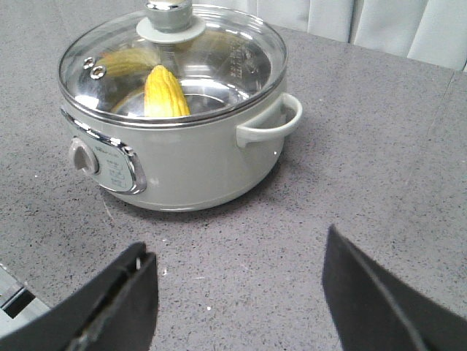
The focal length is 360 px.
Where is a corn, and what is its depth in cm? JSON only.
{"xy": [164, 98], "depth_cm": 40.5}
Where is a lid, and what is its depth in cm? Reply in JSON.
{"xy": [115, 66], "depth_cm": 40.5}
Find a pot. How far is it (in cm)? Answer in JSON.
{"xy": [195, 161], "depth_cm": 33.1}
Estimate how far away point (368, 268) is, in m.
0.090
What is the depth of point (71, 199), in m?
0.427
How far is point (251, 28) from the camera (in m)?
0.426
